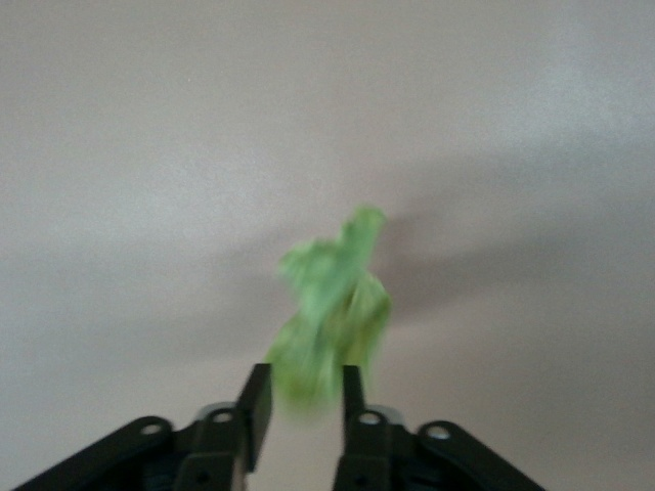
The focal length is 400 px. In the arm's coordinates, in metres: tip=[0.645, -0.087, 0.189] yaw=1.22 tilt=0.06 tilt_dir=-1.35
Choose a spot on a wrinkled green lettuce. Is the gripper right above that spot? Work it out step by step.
Wrinkled green lettuce: pixel (335, 329)
Where the gripper would land: (313, 366)
Offset right in the picture ≈ 0.011 m
Offset up in the picture ≈ 0.014 m
Picture right, in the arm's axes = (cos(yaw), sin(yaw)) = (cos(1.22), sin(1.22)) = (0.344, 0.939)
Picture up, in the arm's axes = (-sin(yaw), cos(yaw)) = (-0.939, 0.344)
Move = offset right · picture right + offset up · picture up = 0.011 · (0.344, 0.939) + 0.014 · (-0.939, 0.344) = (-0.009, 0.015) m
New position = tip + move = (0.645, -0.087) + (-0.009, 0.015) = (0.636, -0.072) m
Length of the move = √((-0.009)² + 0.015²) = 0.017 m
Lined up (within 0.02 m)? 0.017 < 0.02, so yes
